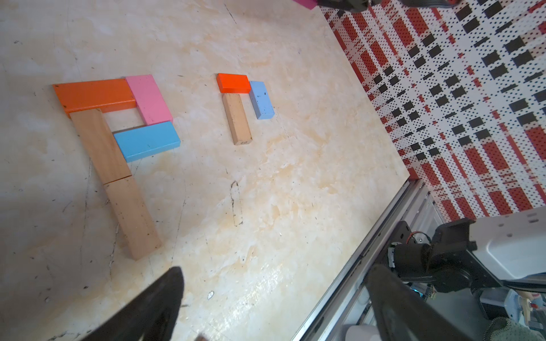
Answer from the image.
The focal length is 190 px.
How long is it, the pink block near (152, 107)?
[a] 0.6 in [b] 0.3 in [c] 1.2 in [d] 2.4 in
[d]
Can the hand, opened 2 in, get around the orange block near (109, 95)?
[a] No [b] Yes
[b]
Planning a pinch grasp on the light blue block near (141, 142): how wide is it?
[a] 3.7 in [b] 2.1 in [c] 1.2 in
[c]
